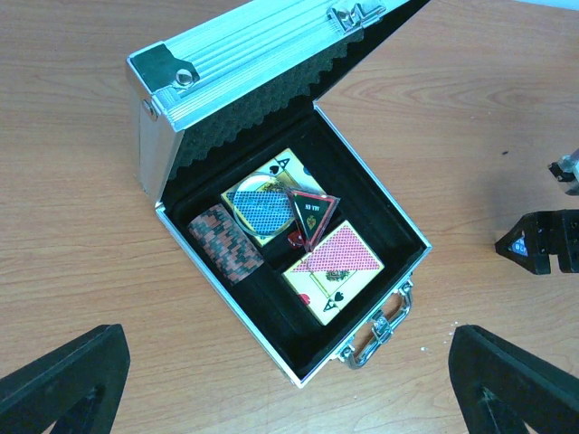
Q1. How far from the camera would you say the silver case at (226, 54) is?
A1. 13.3 centimetres

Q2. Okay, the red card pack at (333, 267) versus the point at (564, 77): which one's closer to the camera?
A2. the red card pack at (333, 267)

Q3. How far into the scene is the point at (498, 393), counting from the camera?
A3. 7.6 centimetres

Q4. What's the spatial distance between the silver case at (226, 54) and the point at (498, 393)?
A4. 13.4 centimetres

